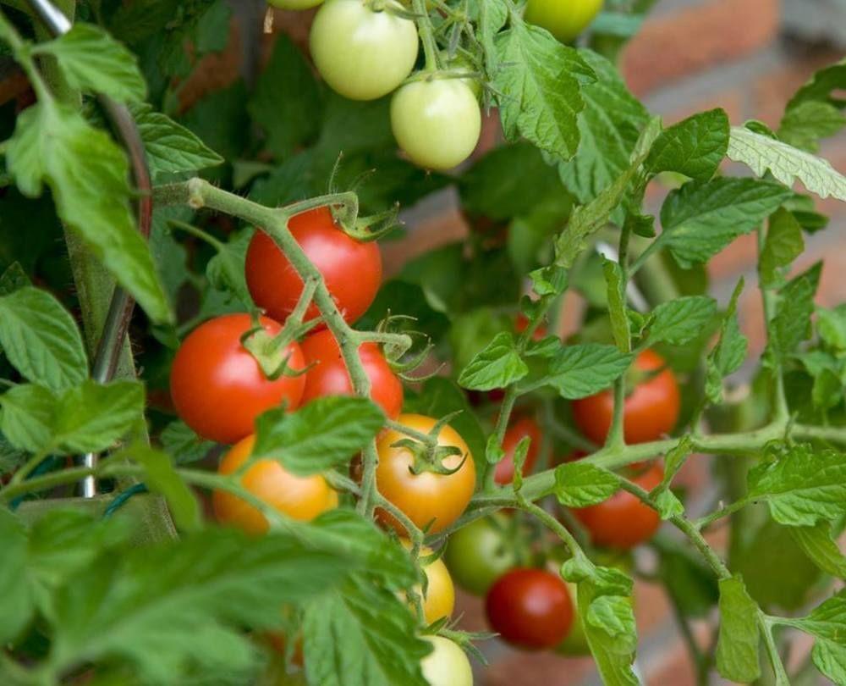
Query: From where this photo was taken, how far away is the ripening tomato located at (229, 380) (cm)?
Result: 52.2 cm.
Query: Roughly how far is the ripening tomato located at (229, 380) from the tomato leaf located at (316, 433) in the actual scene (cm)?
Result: 7.0 cm.
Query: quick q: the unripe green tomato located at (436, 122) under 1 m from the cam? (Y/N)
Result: Y.
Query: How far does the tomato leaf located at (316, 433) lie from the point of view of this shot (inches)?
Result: 18.1 in.
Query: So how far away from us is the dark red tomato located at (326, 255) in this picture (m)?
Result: 0.545 m.
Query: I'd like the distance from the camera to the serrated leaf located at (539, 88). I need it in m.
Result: 0.549 m.
